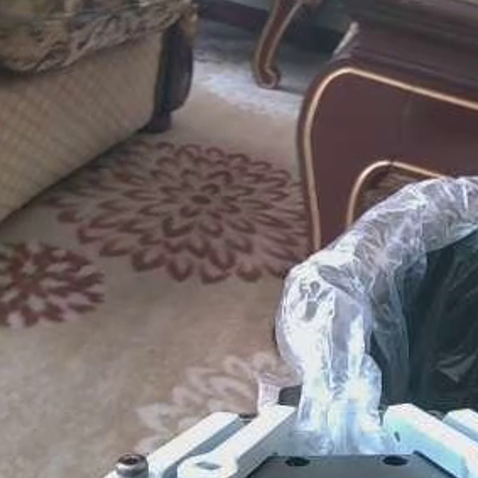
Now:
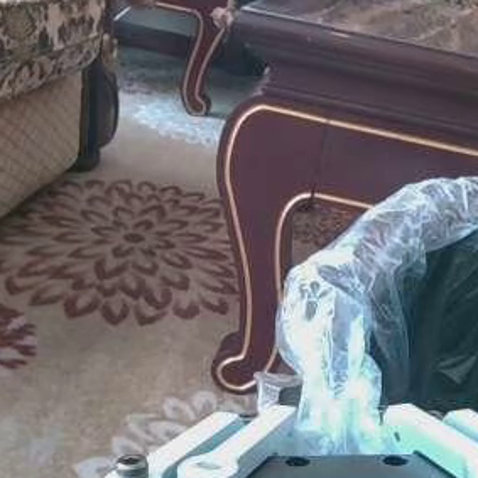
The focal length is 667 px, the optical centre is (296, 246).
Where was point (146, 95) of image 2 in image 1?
[216, 65]
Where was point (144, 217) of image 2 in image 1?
[211, 180]
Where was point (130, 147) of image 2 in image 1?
[200, 114]
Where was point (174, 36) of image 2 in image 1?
[248, 9]
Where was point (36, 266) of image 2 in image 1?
[106, 218]
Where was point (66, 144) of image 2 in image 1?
[141, 104]
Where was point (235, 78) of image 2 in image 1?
[305, 54]
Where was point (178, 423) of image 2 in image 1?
[238, 380]
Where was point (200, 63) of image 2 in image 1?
[273, 36]
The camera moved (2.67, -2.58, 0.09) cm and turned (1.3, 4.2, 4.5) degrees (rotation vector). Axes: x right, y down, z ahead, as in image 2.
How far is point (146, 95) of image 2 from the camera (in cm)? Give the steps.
Match in image 1: (216, 65)
Lens distortion: small
With the camera's turn undone = (216, 65) rotated by (-1.3, -4.2, -4.5) degrees = (153, 88)
Parallax in x = 153 - 146 = 7 px, too small to triangulate
Depth by eye ≈ 212.1 cm
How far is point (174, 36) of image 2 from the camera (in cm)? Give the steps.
Match in image 1: (248, 9)
Lens distortion: small
With the camera's turn undone = (248, 9) rotated by (-1.3, -4.2, -4.5) degrees = (181, 30)
Parallax in x = 181 - 174 = 7 px, too small to triangulate
Depth by eye ≈ 259.8 cm
